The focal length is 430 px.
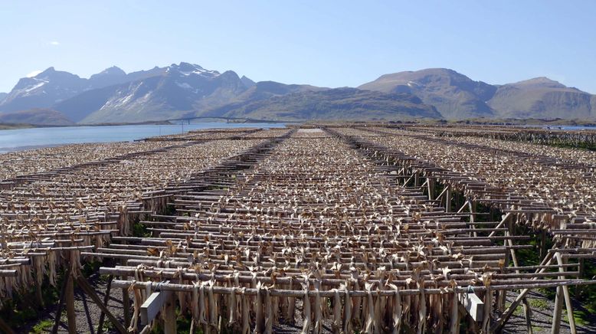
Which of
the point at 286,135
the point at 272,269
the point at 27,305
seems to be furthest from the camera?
the point at 286,135

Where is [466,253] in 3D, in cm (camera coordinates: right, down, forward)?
(280, 144, 709)

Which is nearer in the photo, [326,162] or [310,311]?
[310,311]

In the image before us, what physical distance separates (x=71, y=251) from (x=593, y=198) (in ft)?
42.1

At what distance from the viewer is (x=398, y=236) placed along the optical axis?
7902 millimetres

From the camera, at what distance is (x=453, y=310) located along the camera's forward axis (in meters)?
5.38

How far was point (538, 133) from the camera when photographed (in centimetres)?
6375

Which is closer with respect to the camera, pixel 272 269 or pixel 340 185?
pixel 272 269

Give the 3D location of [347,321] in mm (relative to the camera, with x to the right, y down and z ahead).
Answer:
(622, 1942, 5379)

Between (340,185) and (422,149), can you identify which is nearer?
(340,185)

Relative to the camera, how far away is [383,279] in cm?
566

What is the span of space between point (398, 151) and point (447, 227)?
64.3 ft

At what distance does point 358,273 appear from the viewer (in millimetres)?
5945

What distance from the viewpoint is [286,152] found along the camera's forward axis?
89.0ft

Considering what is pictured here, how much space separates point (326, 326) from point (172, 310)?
4405mm

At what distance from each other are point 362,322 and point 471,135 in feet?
188

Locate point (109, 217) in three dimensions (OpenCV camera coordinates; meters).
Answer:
(-4.41, 1.18, 10.02)

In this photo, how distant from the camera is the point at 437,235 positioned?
7.59m

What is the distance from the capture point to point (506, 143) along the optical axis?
4028cm

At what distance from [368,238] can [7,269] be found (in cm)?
606

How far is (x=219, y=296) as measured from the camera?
5844 mm

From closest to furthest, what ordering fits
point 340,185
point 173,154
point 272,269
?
1. point 272,269
2. point 340,185
3. point 173,154

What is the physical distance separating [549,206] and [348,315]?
26.1 ft
